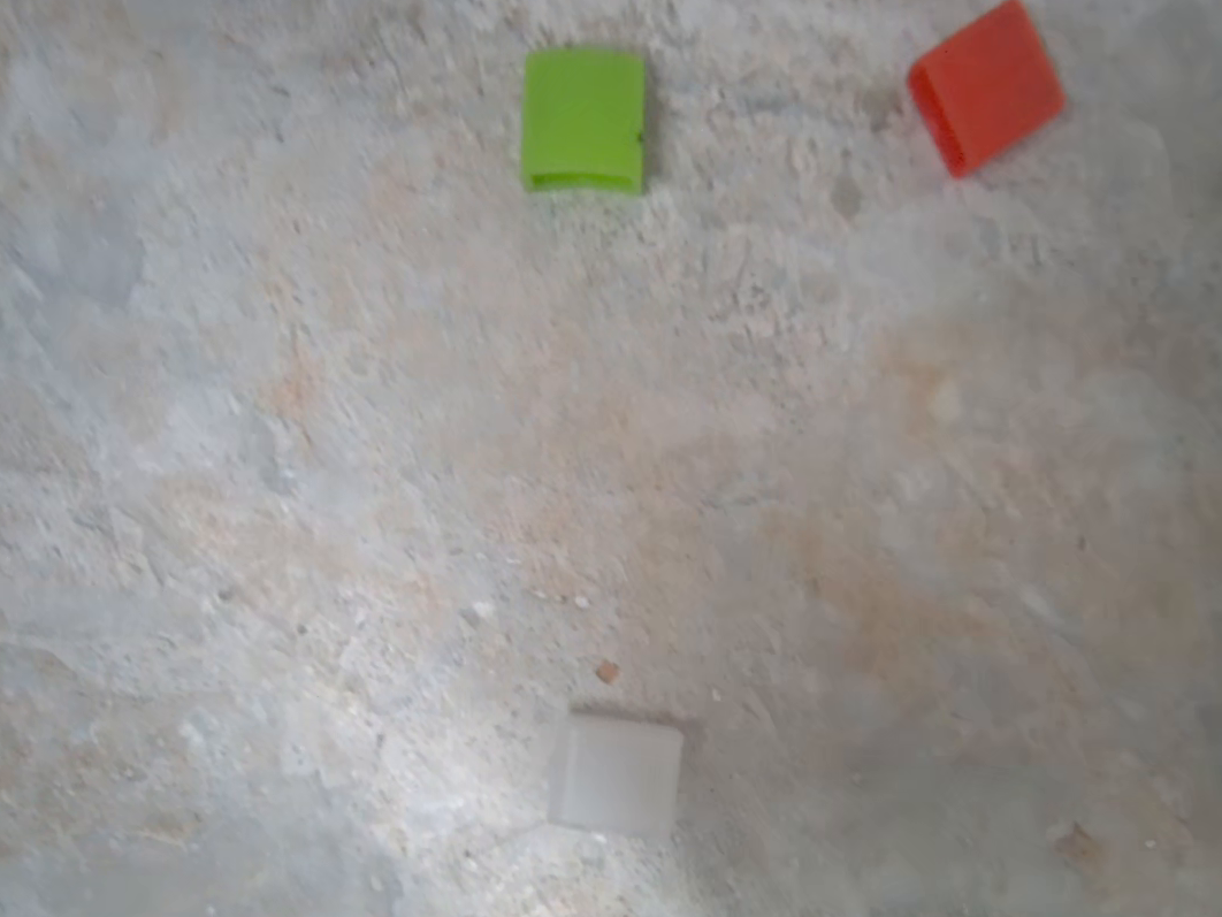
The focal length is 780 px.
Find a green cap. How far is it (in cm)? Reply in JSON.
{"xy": [581, 83], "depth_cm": 11.6}
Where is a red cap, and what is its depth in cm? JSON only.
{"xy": [980, 83], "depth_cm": 11.5}
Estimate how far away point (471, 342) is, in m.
0.13
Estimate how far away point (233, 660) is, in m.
0.14
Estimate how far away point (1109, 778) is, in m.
0.14
